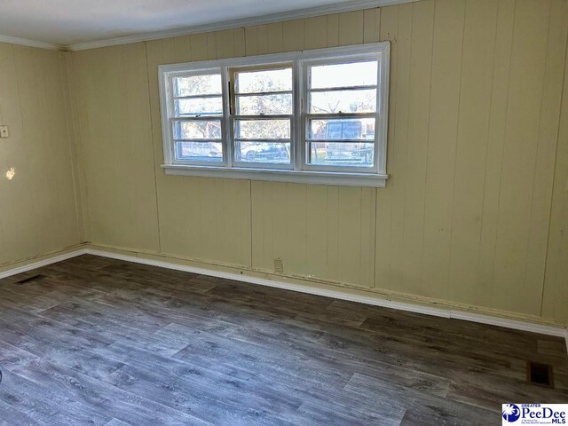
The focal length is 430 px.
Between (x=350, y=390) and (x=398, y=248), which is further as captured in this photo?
(x=398, y=248)

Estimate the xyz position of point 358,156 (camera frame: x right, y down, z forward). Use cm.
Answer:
(63, -47, 358)

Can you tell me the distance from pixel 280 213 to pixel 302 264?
52 centimetres

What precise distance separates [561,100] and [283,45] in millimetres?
2145

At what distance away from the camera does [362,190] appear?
358cm

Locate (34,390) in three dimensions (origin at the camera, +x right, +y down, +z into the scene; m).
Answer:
(-1.45, 1.03, 2.48)

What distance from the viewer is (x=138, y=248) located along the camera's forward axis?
4914mm

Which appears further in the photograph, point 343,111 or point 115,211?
point 115,211

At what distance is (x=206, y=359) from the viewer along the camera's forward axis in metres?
2.80

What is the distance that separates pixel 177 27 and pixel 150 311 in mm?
2620

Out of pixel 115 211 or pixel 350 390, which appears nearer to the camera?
pixel 350 390

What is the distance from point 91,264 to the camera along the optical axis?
4832 millimetres

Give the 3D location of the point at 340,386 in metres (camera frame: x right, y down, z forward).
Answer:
(0.33, 1.01, 2.49)

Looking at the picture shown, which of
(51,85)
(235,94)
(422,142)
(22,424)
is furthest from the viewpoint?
(51,85)

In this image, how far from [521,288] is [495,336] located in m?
0.41

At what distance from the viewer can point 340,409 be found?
90.1 inches

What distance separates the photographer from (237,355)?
112 inches

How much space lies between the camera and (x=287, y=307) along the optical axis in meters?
3.62

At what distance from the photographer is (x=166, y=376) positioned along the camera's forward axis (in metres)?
2.61

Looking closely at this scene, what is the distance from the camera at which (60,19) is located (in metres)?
3.70

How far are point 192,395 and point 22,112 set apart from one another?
371 cm

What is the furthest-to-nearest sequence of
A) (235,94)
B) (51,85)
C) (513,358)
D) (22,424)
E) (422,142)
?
(51,85) > (235,94) > (422,142) > (513,358) > (22,424)

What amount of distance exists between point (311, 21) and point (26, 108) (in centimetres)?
317
